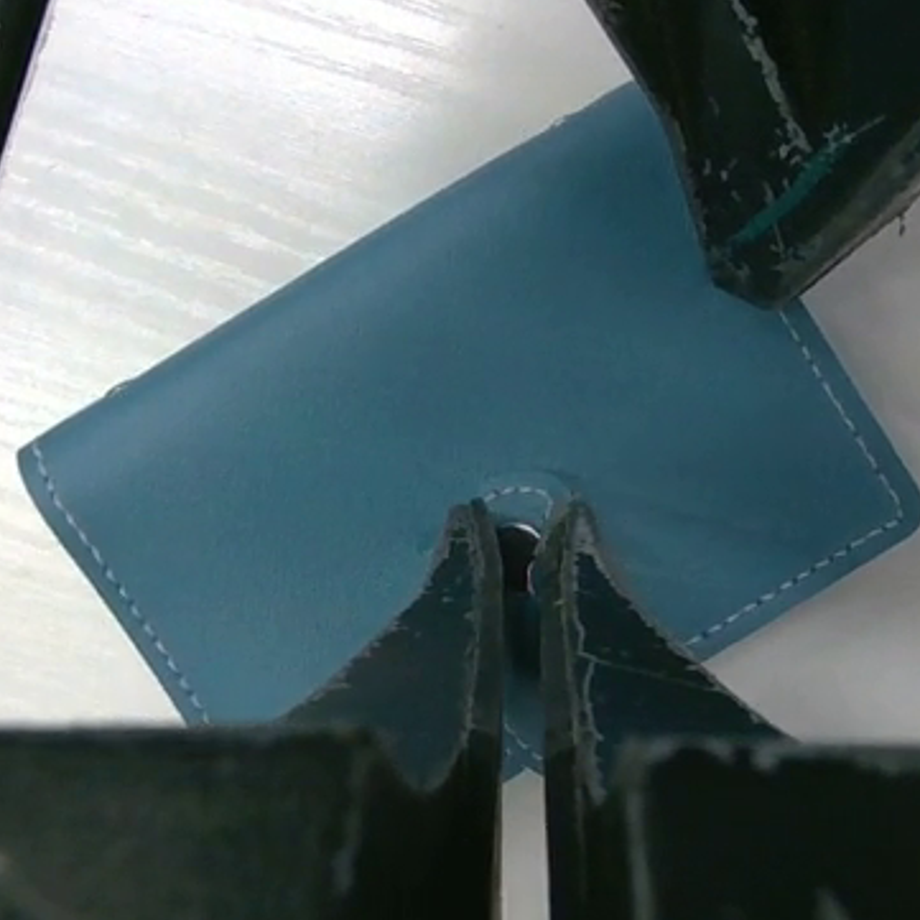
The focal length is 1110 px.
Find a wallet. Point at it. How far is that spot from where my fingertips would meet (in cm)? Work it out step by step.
Where the fingertips would meet: pixel (528, 525), depth ~ 15.0 cm
Wallet: pixel (510, 360), depth ~ 15.2 cm
Forward = object depth - fingertip depth = 15.2 - 15.0 = 0.2 cm
Right of the fingertips ~ -0.2 cm
Down from the fingertips ~ -2.2 cm
Total distance = sqrt(forward**2 + right**2 + down**2) = sqrt(0.2**2 + (-0.2)**2 + (-2.2)**2) = 2.2 cm
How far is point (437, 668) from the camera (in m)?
0.089
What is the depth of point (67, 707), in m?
0.163
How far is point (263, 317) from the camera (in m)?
0.152
